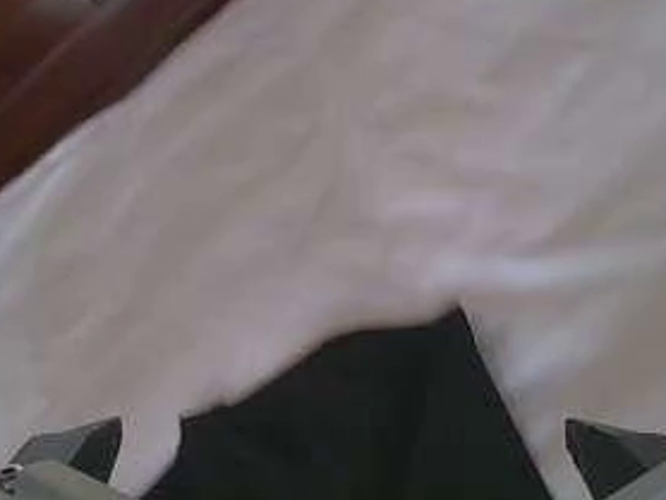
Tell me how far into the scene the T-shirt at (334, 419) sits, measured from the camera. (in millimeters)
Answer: Looks like 456 mm.
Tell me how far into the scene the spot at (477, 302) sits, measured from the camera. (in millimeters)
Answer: Looks like 450 mm.
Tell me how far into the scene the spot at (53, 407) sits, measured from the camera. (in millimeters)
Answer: Looks like 696 mm.
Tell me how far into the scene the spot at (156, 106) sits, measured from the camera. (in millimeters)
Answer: Looks like 1201 mm.
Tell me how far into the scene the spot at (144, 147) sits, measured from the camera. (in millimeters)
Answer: Looks like 1084 mm.
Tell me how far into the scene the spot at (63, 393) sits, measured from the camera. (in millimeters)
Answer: Looks like 705 mm.
